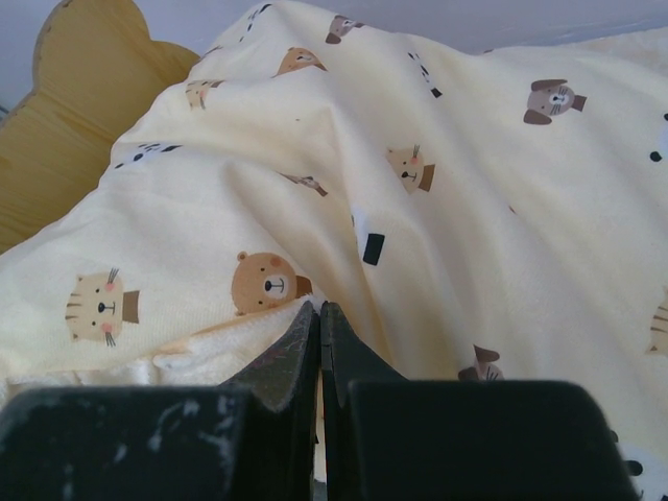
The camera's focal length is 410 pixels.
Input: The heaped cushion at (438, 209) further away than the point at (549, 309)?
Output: yes
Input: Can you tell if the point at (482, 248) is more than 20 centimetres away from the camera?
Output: no
